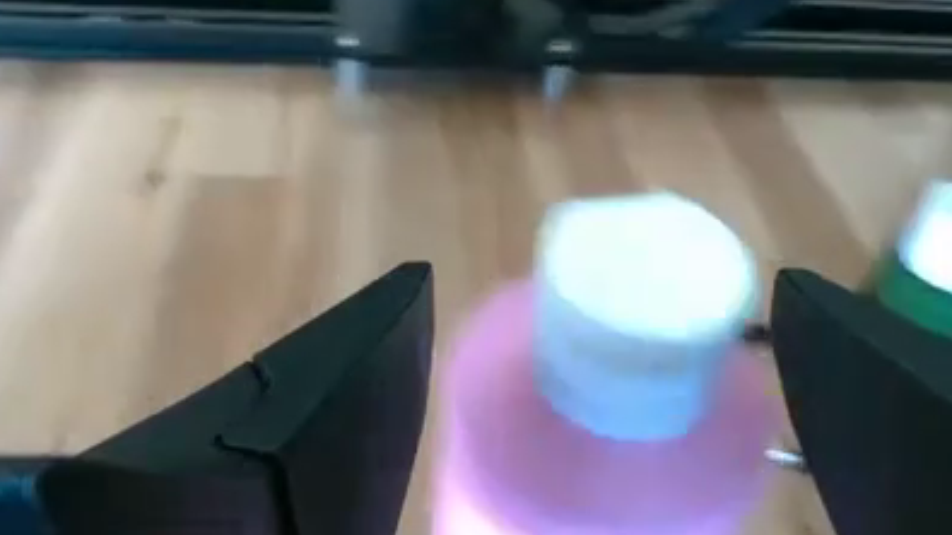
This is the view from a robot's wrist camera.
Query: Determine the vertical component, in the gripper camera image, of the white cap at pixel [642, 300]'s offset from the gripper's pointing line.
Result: 1.0 centimetres up
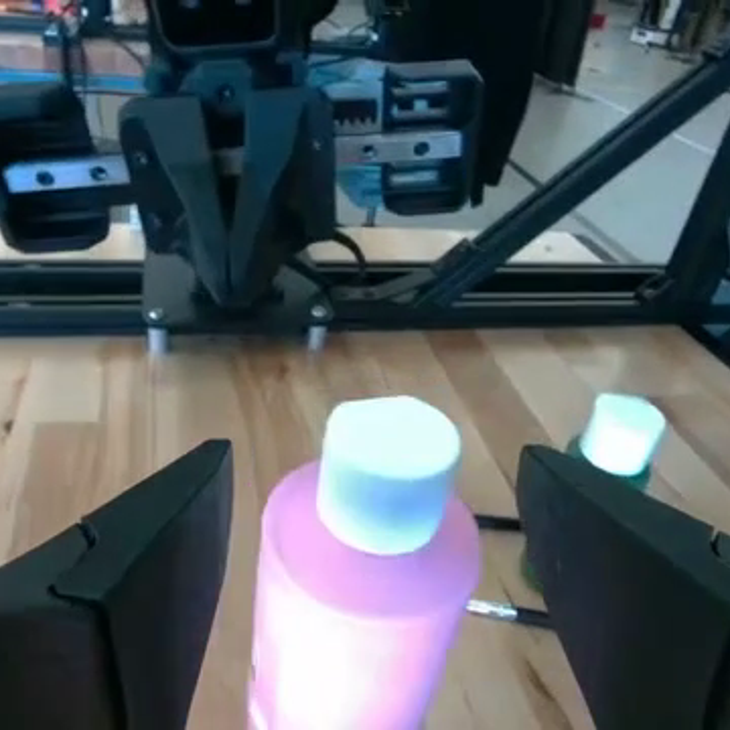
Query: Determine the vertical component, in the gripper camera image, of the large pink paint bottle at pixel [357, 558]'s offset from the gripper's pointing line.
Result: 2.5 centimetres down
